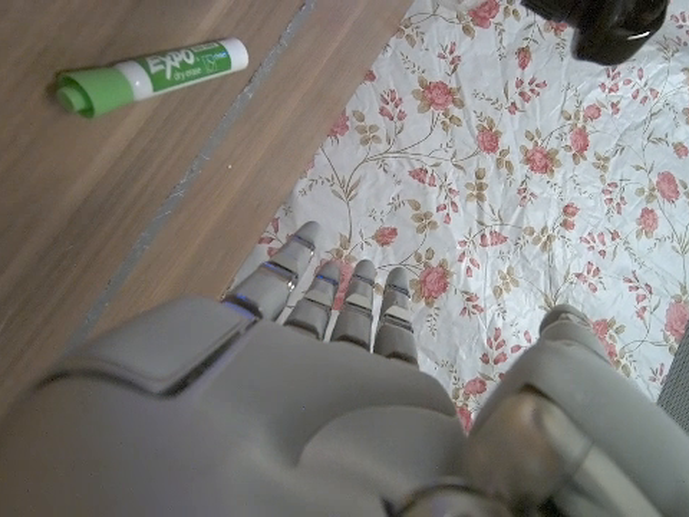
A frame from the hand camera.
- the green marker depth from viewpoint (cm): 16.9
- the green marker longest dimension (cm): 11.5
